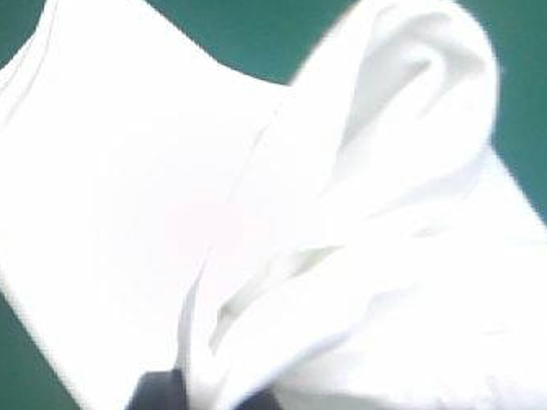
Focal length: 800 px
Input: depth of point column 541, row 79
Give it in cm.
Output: approximately 33.4 cm
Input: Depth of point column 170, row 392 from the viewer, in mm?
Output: approximately 108 mm
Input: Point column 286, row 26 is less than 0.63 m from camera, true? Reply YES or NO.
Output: YES
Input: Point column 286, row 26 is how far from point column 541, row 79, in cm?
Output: approximately 12.2 cm
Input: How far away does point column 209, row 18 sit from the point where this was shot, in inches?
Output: approximately 16.4 in
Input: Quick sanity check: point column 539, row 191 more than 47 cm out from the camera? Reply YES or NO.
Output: NO
